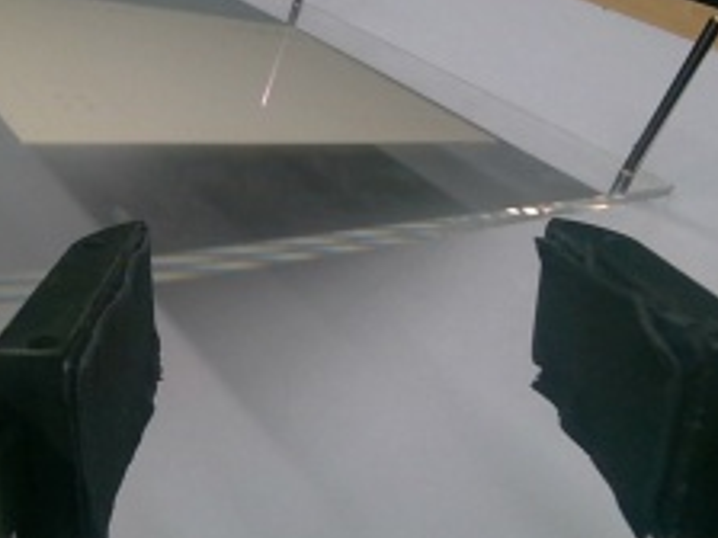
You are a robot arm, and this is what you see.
| depth diff pixel (258, 293) - pixel (492, 523) | 5.3 cm |
| pixel (373, 529) ↔ pixel (584, 344) distance | 11.9 cm |
| pixel (584, 344) depth value | 8.9 cm |
| larger camera distance pixel (171, 286) or pixel (373, 529) | pixel (171, 286) |
| camera range to pixel (437, 485) | 19.9 cm |
